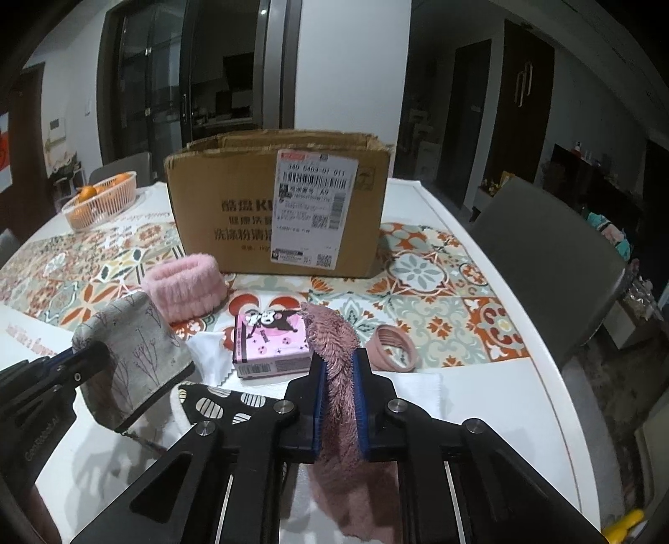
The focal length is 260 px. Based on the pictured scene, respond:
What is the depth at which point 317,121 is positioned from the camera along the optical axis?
119.3 centimetres

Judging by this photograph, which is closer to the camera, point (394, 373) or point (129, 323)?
point (129, 323)

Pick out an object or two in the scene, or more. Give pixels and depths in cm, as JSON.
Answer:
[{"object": "pink tissue pack", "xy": [272, 343], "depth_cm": 18.8}, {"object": "fuzzy mauve towel", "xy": [335, 347], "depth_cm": 11.3}, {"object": "open cardboard box", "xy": [276, 209], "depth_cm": 23.9}, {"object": "white cloth", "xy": [418, 387], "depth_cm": 17.8}, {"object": "black-and-white patterned cloth", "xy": [222, 408], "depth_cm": 13.4}, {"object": "pink fluffy headband", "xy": [184, 287], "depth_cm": 21.2}]

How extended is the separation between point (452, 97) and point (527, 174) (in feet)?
4.796

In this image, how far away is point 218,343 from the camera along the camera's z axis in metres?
0.191

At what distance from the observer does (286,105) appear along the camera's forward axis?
1.133 m

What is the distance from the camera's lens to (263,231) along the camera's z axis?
10.02 inches

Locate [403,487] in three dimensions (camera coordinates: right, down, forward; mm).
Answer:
(16, 49, 48)

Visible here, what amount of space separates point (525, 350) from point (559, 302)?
0.388 ft

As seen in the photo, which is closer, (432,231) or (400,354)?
(400,354)

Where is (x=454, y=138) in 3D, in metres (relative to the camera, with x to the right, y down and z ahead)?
(1.454, -1.879, 2.598)

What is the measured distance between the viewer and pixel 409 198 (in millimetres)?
540

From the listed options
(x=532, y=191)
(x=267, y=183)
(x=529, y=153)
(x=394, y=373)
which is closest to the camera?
(x=394, y=373)

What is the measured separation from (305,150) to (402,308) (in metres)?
0.184

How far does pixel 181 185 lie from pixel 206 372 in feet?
0.604

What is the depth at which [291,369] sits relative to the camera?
19.3 cm

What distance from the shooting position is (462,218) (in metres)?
2.371

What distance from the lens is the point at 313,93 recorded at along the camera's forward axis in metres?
1.084
